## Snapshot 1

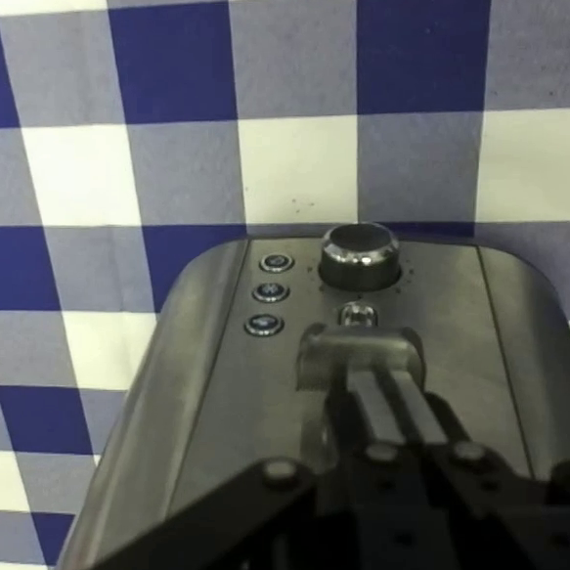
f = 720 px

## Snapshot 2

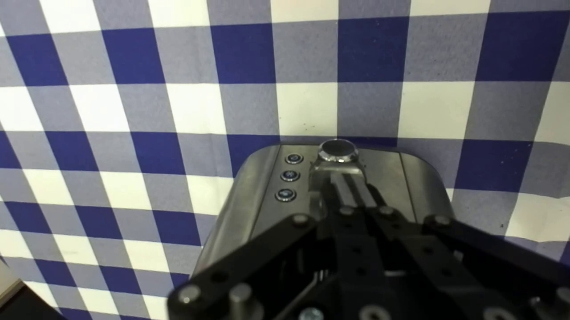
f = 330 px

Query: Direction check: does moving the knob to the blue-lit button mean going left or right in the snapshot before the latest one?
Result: Left.
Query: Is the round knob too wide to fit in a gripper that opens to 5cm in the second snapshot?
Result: No.
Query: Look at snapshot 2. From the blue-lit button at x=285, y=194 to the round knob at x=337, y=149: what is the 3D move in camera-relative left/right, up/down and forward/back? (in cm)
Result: Right 3.0cm; up 2.5cm; forward 1.3cm.
